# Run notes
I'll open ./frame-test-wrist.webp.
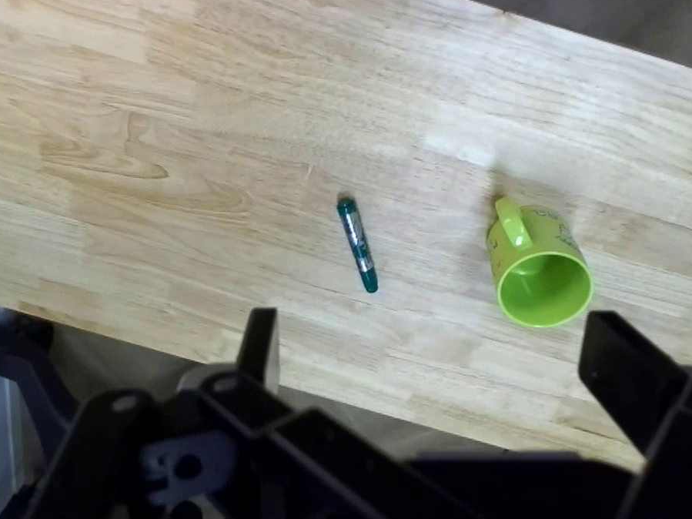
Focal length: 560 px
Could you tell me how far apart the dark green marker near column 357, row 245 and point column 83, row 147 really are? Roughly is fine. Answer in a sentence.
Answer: The dark green marker near column 357, row 245 and point column 83, row 147 are 12 in apart.
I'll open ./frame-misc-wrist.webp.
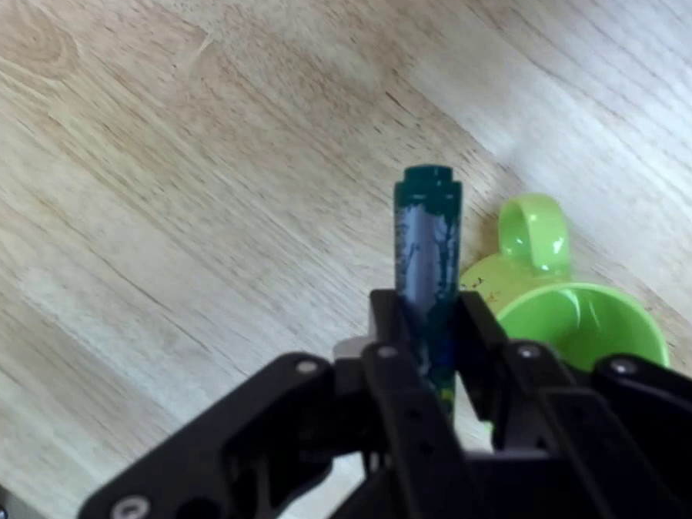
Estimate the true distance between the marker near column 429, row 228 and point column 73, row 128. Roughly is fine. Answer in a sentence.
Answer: In the real scene, the marker near column 429, row 228 and point column 73, row 128 are separated by 11 in, point to point.
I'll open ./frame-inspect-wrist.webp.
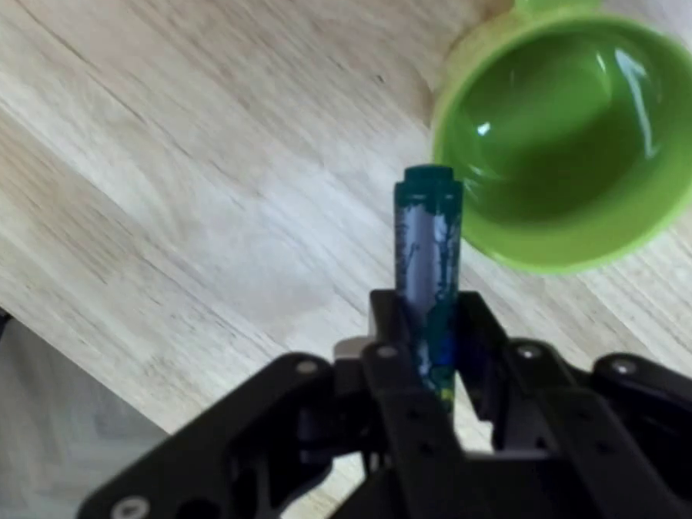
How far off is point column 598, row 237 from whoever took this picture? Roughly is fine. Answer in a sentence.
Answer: The camera is separated from point column 598, row 237 by 8 in.
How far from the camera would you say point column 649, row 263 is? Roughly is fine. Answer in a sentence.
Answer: From the viewpoint of this photo, point column 649, row 263 is 12 in away.
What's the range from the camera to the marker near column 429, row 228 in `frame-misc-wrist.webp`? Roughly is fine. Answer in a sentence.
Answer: The range from the camera to the marker near column 429, row 228 in `frame-misc-wrist.webp` is 6 in.
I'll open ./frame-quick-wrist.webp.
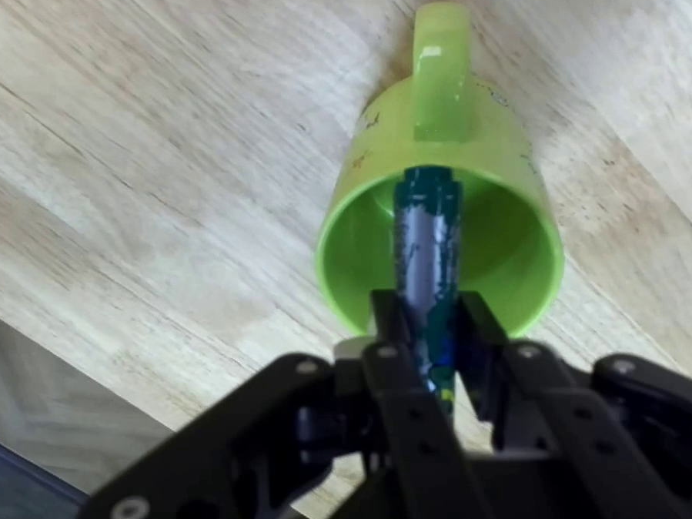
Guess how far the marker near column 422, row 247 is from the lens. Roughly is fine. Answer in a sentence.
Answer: From where the picture was taken, the marker near column 422, row 247 is about 6 in away.
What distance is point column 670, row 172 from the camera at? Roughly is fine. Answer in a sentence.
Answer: Along the camera's viewing axis, point column 670, row 172 is 10 in out.
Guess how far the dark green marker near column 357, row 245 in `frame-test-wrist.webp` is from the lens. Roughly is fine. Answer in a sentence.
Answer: The camera sees the dark green marker near column 357, row 245 in `frame-test-wrist.webp` at a depth of 24 in.
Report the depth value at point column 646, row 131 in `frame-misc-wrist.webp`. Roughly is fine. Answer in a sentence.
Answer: Measured from the camera, point column 646, row 131 in `frame-misc-wrist.webp` is 13 in away.
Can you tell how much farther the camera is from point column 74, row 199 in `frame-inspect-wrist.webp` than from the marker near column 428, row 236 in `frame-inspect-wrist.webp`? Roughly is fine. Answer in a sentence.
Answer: Compared with the marker near column 428, row 236 in `frame-inspect-wrist.webp`, point column 74, row 199 in `frame-inspect-wrist.webp` is farther from the lens by 6 in.
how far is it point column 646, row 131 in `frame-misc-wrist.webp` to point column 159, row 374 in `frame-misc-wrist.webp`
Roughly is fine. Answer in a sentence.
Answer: Measured point to point, point column 646, row 131 in `frame-misc-wrist.webp` and point column 159, row 374 in `frame-misc-wrist.webp` are 13 in apart.
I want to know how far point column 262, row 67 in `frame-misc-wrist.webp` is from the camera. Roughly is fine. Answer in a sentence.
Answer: The camera sees point column 262, row 67 in `frame-misc-wrist.webp` at a depth of 13 in.
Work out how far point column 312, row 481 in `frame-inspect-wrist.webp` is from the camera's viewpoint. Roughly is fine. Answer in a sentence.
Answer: The distance from the camera to point column 312, row 481 in `frame-inspect-wrist.webp` is 5 in.
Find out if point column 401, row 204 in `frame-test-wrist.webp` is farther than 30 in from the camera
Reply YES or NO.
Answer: NO
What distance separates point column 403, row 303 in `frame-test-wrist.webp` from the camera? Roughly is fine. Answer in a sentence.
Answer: From the lens, point column 403, row 303 in `frame-test-wrist.webp` is about 26 in away.
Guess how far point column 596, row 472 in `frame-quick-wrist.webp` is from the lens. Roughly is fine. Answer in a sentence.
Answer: Seen from the camera, point column 596, row 472 in `frame-quick-wrist.webp` lies at a depth of 3 in.
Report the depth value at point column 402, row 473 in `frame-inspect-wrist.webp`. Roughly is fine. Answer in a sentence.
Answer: The distance from the camera to point column 402, row 473 in `frame-inspect-wrist.webp` comes out to 3 in.
